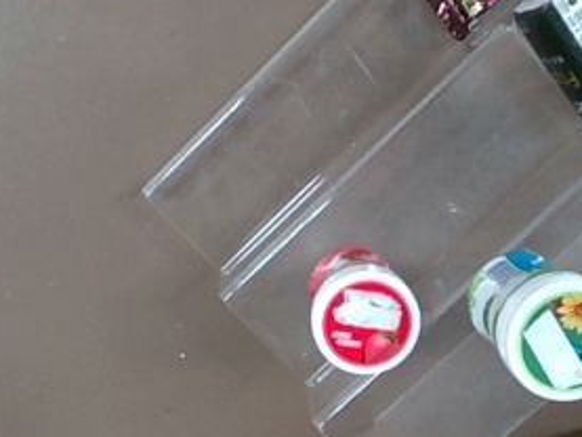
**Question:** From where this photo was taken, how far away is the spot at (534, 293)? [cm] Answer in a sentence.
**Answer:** The spot at (534, 293) has a depth from the camera of 34 centimeters.

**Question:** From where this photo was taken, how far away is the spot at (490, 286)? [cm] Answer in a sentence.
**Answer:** The spot at (490, 286) has a depth from the camera of 40 centimeters.

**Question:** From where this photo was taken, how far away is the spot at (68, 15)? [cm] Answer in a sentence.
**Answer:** The spot at (68, 15) has a depth from the camera of 55 centimeters.

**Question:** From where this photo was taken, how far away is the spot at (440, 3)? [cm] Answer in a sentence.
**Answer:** The spot at (440, 3) has a depth from the camera of 52 centimeters.

